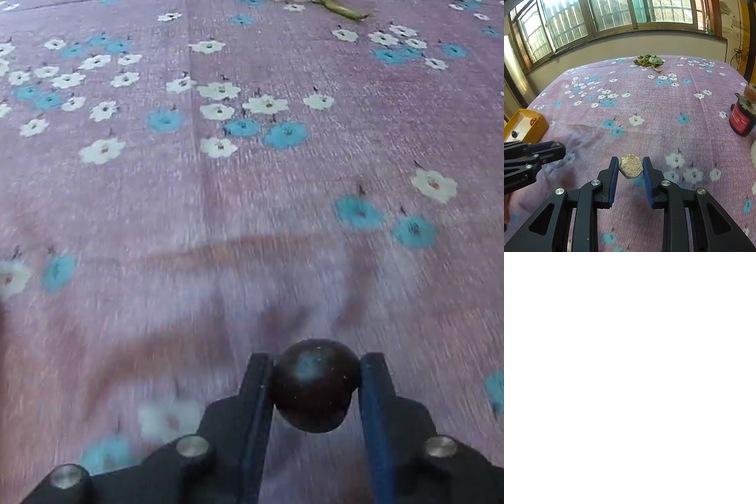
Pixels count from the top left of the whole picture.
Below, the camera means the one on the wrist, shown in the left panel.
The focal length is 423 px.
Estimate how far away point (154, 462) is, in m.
0.072
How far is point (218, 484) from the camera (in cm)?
7.1
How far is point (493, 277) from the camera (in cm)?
19.5
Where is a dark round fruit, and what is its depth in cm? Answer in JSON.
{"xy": [316, 393], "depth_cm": 10.9}
